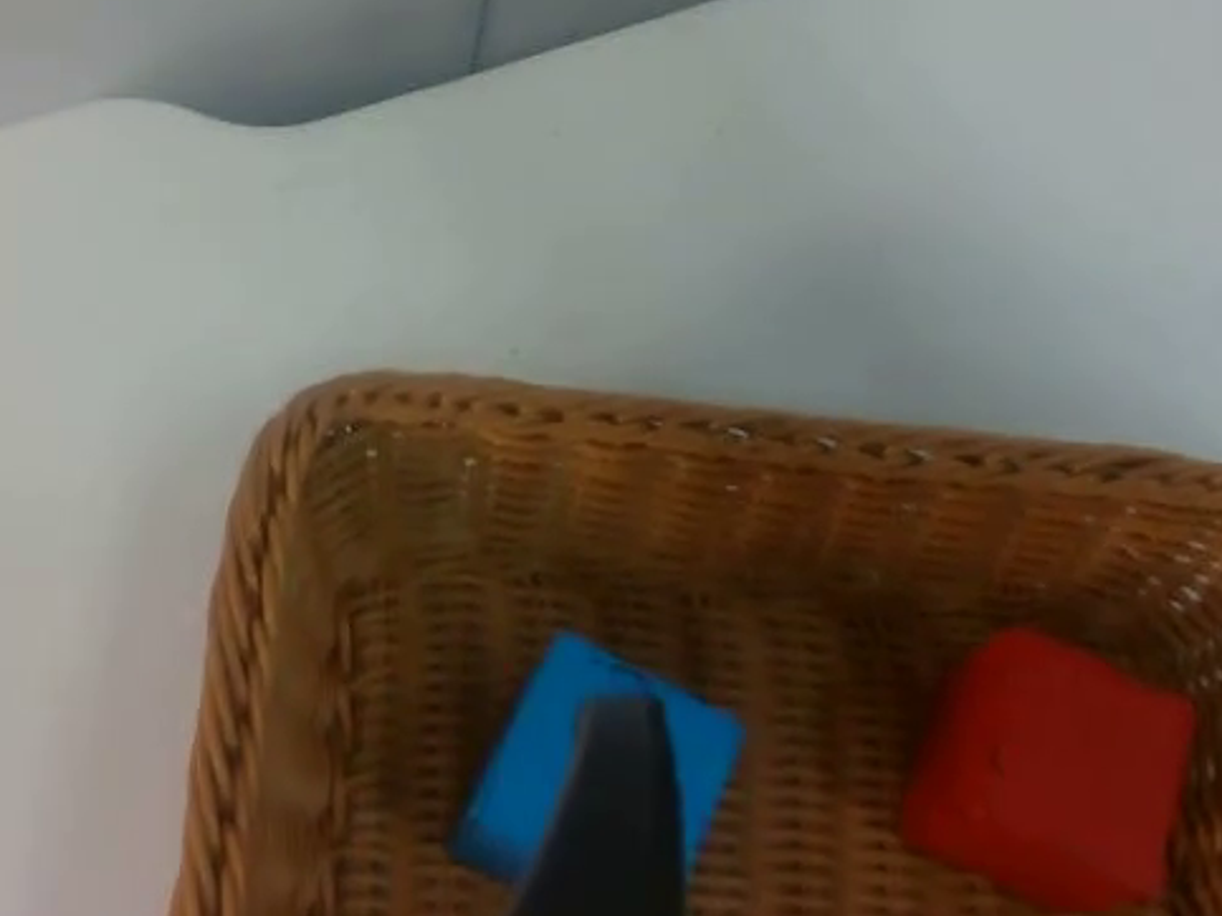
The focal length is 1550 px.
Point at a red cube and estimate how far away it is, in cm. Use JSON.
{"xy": [1046, 785], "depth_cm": 37.1}
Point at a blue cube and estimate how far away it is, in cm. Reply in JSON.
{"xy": [499, 831], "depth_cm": 34.6}
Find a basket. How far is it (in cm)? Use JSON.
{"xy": [793, 565], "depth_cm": 43.1}
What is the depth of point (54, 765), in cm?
39.7
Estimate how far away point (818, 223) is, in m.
0.506
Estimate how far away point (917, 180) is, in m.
0.520
